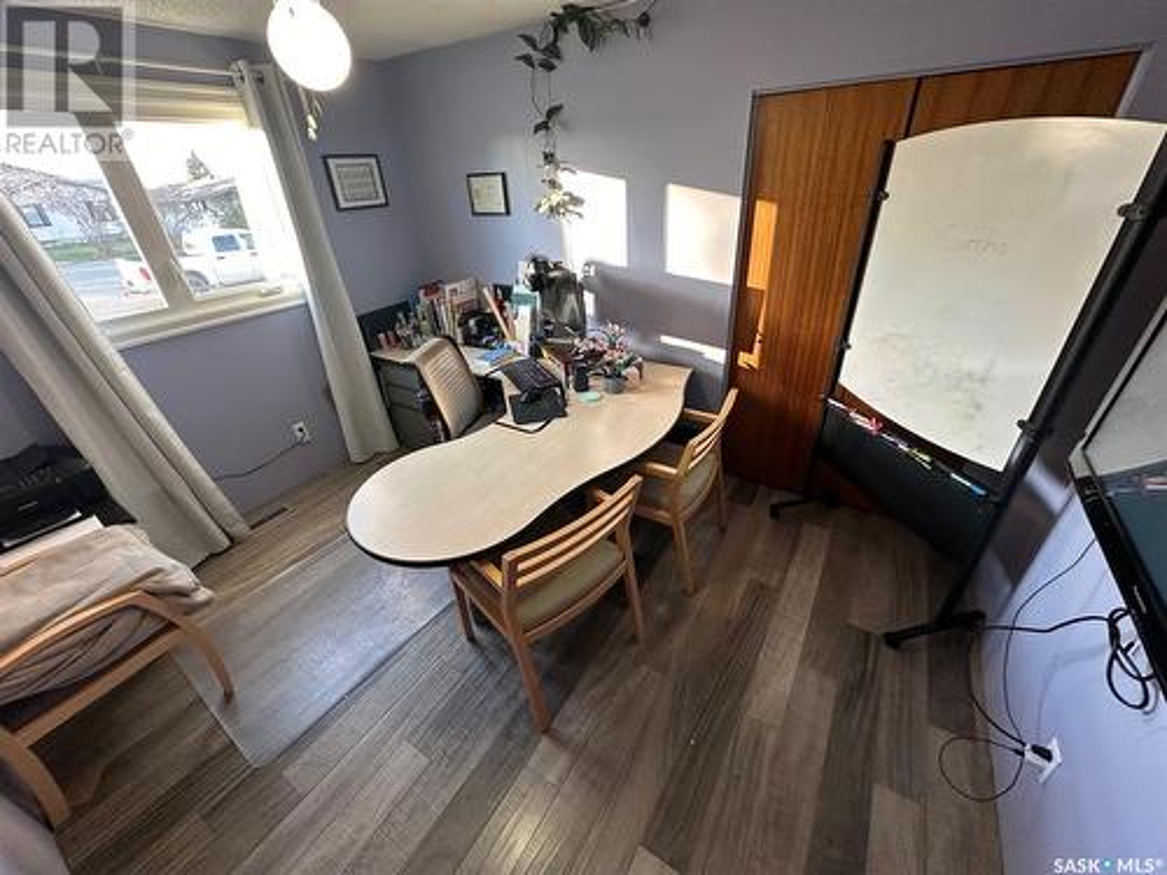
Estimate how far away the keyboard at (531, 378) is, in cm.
208.1
